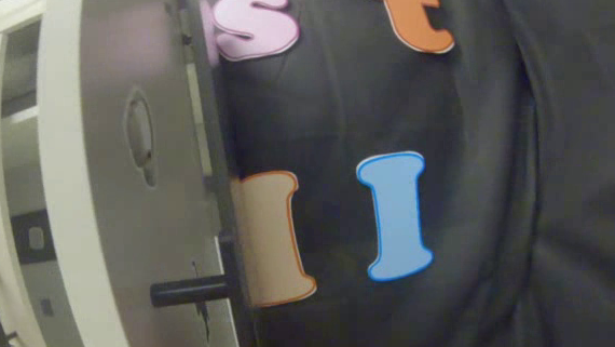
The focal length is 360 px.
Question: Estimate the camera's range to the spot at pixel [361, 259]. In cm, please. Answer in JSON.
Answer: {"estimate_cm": 65.6}

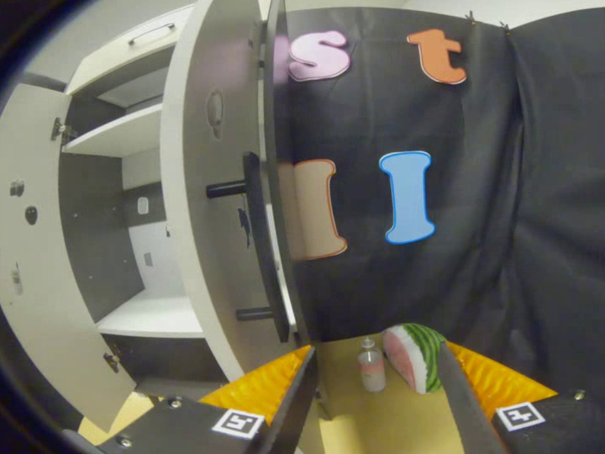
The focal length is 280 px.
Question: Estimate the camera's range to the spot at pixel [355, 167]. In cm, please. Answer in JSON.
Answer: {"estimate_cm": 67.3}

